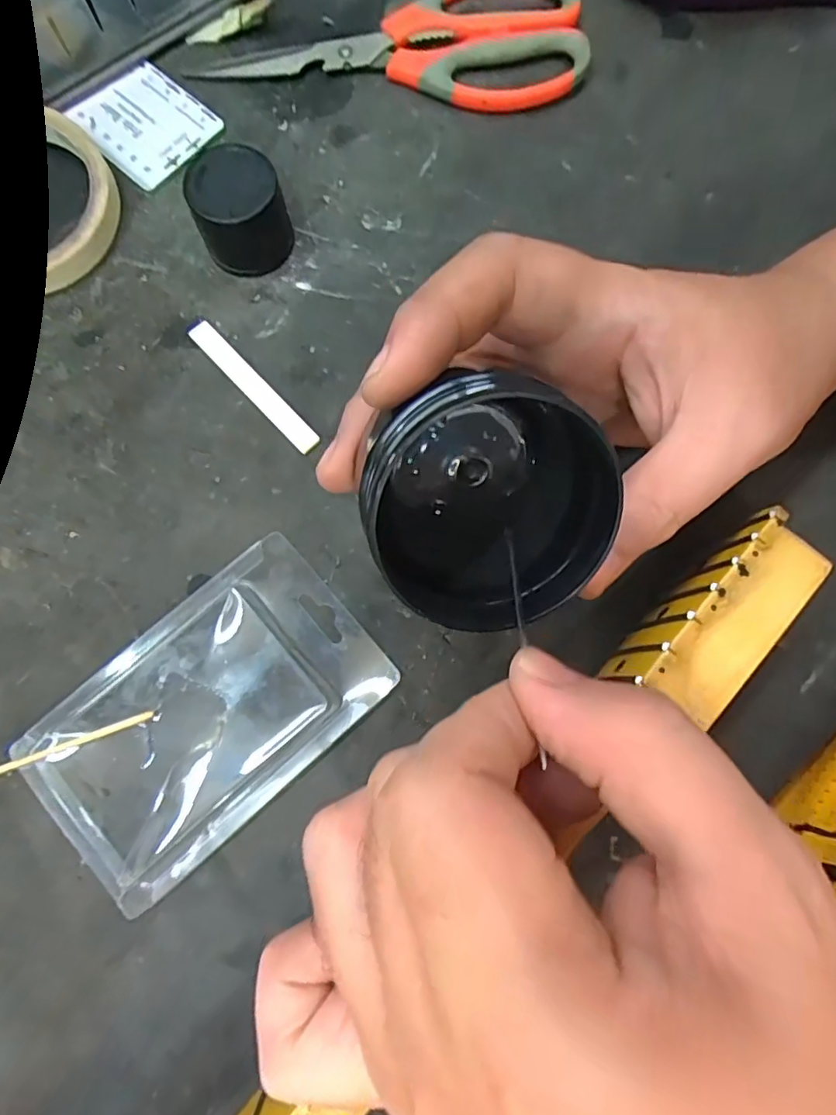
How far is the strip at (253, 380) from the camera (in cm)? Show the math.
Endpoints: (194, 325), (313, 448)
Actual span ≈ 7.9 cm
Span in the image = √((313 − 194)² + (448 − 325)²) = 171 px
Focal length ≈ 560 px
Depth = focal length × actual span / span in the image = 560 × 7.9 / 171 = 25.9 cm
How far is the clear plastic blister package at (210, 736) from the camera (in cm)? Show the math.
Endpoints: (68, 839), (345, 606)
Actual span ≈ 14.4 cm
Span in the image = √((345 − 68)² + (839 − 606)²) = 362 px
Depth = focal length × actual span / span in the image = 560 × 14.4 / 362 = 22.3 cm
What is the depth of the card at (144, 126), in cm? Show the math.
Endpoints: (108, 84), (184, 165)
Actual span ≈ 5.6 cm
Span in the image = √((184 − 108)² + (165 − 84)²) = 111 px
Depth = focal length × actual span / span in the image = 560 × 5.6 / 111 = 28.3 cm
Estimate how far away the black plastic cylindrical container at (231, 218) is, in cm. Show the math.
Endpoints: (214, 144), (265, 275)
Actual span ≈ 6.4 cm
Span in the image = √((265 − 214)² + (275 − 144)²) = 141 px
Depth = focal length × actual span / span in the image = 560 × 6.4 / 141 = 25.4 cm
